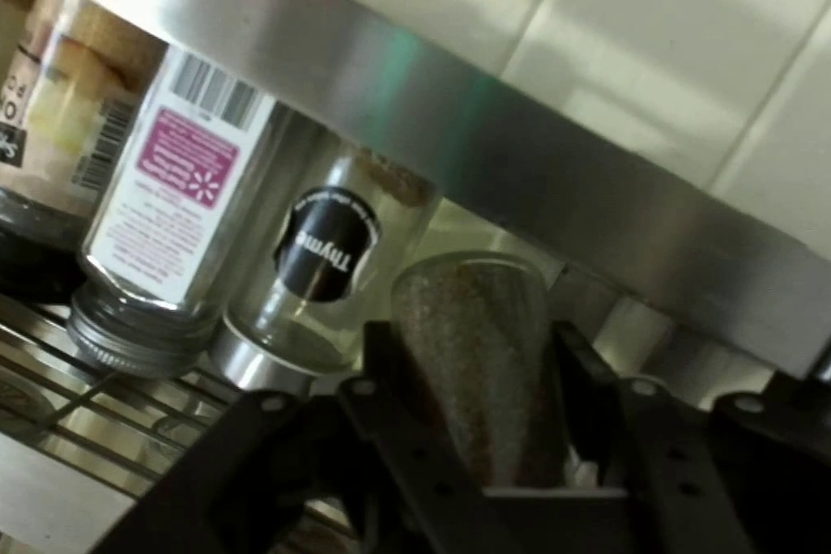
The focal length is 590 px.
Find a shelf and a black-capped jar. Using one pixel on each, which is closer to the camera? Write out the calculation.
Shelf: pixel (611, 210), depth ≈ 12.4 cm
Black-capped jar: pixel (53, 138), depth ≈ 16.6 cm
Comparison: 12.4 < 16.6
Answer: shelf
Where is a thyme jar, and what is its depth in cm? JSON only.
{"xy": [323, 244], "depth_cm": 16.0}
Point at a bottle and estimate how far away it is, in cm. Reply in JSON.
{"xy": [175, 177], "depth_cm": 16.0}
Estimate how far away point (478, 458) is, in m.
0.13
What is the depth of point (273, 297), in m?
0.17
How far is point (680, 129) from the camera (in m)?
0.20
